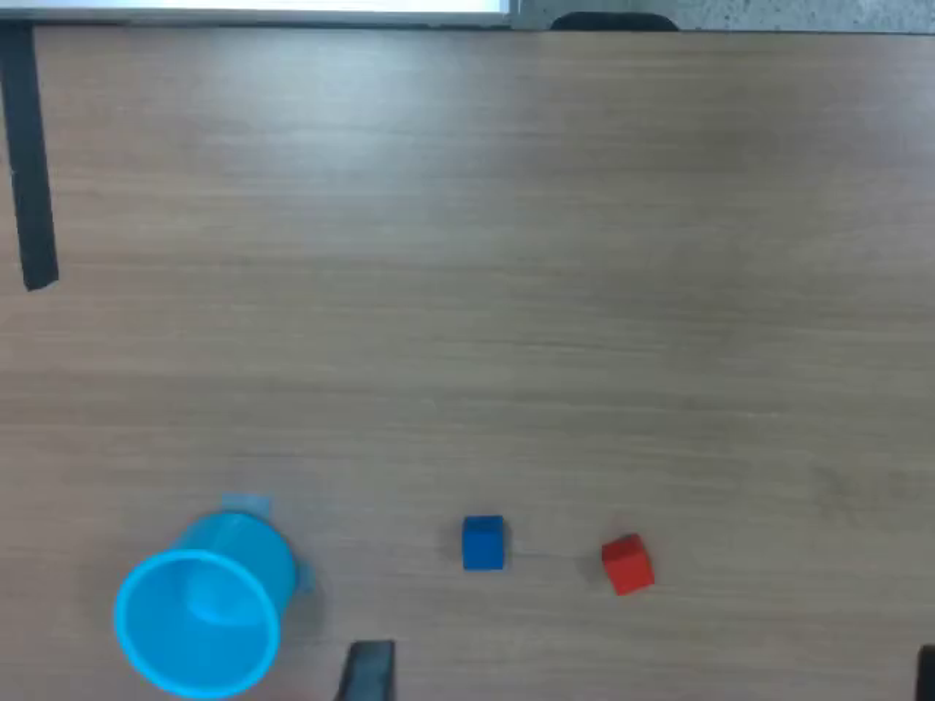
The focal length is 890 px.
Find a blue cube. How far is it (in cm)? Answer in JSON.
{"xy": [485, 532], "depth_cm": 56.3}
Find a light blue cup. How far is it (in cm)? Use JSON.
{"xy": [199, 609], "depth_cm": 60.9}
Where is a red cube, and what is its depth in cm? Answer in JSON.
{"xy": [628, 565], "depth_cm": 56.0}
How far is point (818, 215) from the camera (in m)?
0.522
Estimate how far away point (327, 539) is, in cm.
59.6
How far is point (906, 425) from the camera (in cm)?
55.2
